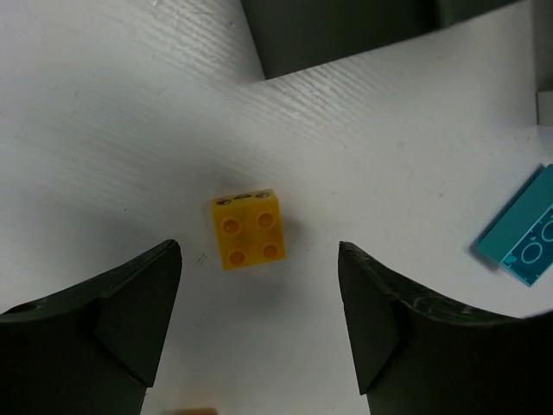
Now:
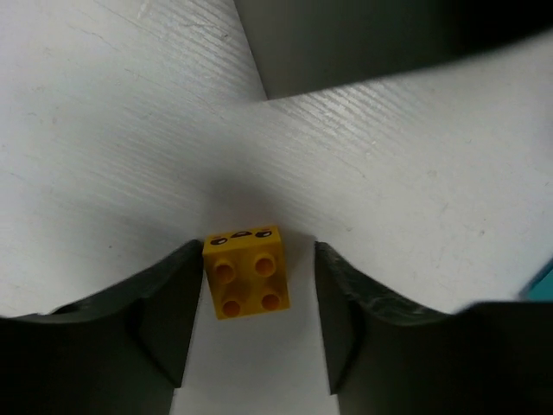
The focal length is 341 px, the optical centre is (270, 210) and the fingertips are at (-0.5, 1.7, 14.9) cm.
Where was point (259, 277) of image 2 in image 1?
[261, 230]
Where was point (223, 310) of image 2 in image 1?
[230, 260]
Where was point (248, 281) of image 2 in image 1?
[251, 234]
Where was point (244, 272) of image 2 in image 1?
[248, 226]
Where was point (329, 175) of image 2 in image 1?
[317, 146]
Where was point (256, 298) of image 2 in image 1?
[258, 248]
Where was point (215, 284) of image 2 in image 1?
[222, 238]
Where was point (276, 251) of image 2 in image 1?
[275, 208]
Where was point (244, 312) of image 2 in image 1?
[247, 261]
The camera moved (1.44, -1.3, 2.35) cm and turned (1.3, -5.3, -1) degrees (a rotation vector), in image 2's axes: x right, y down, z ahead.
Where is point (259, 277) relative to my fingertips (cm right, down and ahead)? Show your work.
Match in image 1: (261, 230)
Lens distortion: small
With the camera's turn undone = (261, 230) rotated by (-1.3, 5.3, 1) degrees = (292, 238)
Shift in y = 238 - 277 = -39 px
Pixels from centre = 238 - 210 = 28 px
Depth = (focal length * move down - pixels from centre * move ahead) / shift = (341 * (-1.3) - 28 * 2.35) / (-39) = (-443.3 - 65.8) / (-39) = -509.1 / (-39) = 13.1 cm
Right of the camera = (x - centre x) * depth / focal length = (259 - 270) * 13.1 / 341 = -0.4 cm
Down from the camera = (y - centre y) * depth / focal length = (277 - 210) * 13.1 / 341 = 2.6 cm
From the fingertips = (right, down, depth) - fingertips = (-0.4, 2.6, 13.1) - (-0.5, 1.7, 14.9) = (0.1, 0.9, -1.8) cm
Is that point where the fingertips would close? yes
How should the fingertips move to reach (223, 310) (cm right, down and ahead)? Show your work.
Match in image 1: (230, 260)
Lens distortion: small
With the camera's turn undone = (230, 260) rotated by (-1.3, 5.3, 1) degrees = (261, 267)
Shift in y = 267 - 310 = -43 px
Pixels from centre = 267 - 210 = 57 px
Depth = (focal length * move down - pixels from centre * move ahead) / shift = (341 * (-1.3) - 57 * 2.35) / (-43) = (-443.3 - 133.95) / (-43) = -577.25 / (-43) = 13.4 cm
Right of the camera = (x - centre x) * depth / focal length = (223 - 270) * 13.4 / 341 = -1.8 cm
Down from the camera = (y - centre y) * depth / focal length = (310 - 210) * 13.4 / 341 = 3.9 cm
From the fingertips = (right, down, depth) - fingertips = (-1.8, 3.9, 13.4) - (-0.5, 1.7, 14.9) = (-1.3, 2.2, -1.5) cm
Is that point where the fingertips would close? maybe
